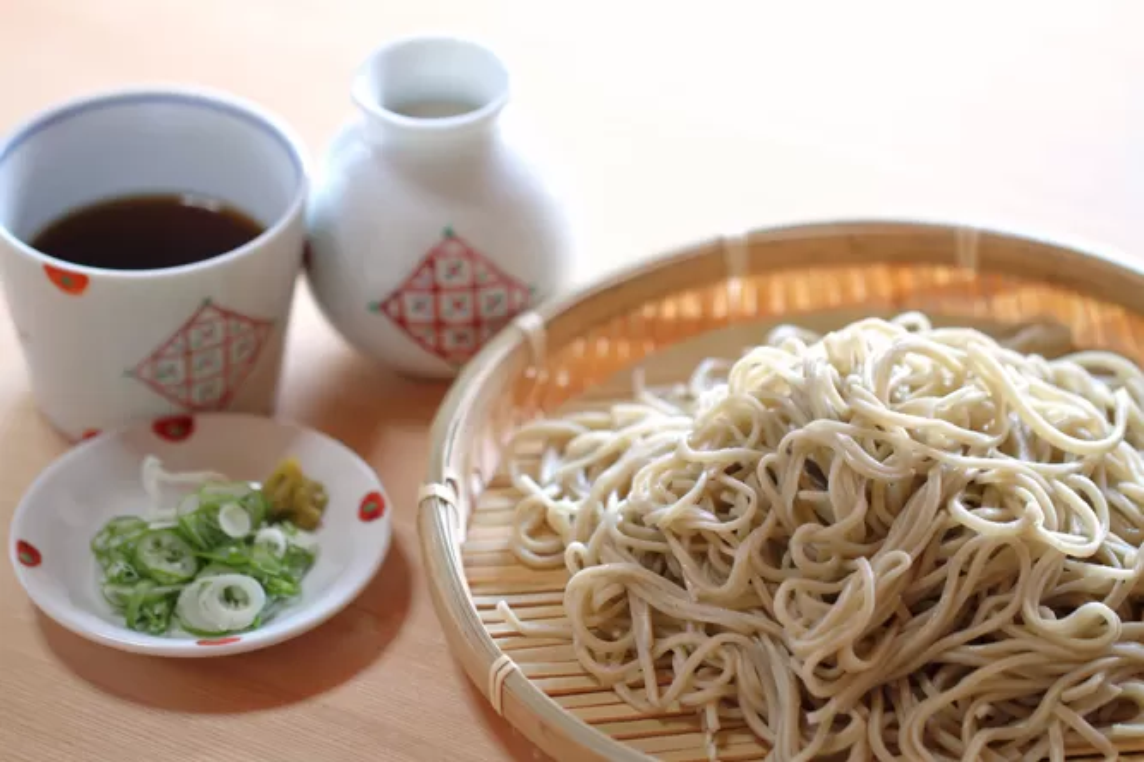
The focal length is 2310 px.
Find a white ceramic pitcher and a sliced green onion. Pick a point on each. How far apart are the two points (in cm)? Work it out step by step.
White ceramic pitcher: pixel (433, 211), depth ≈ 64.4 cm
Sliced green onion: pixel (222, 603), depth ≈ 59.0 cm
Offset in the image plane ≈ 11.5 cm
Depth offset = 64.4 - 59.0 = 5.4 cm
Distance = √(offset in the image plane² + depth offset²) = √(11.5² + 5.4²) = 12.7 cm
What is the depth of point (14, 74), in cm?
80.7
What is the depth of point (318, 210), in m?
0.660
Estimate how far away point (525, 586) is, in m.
0.603
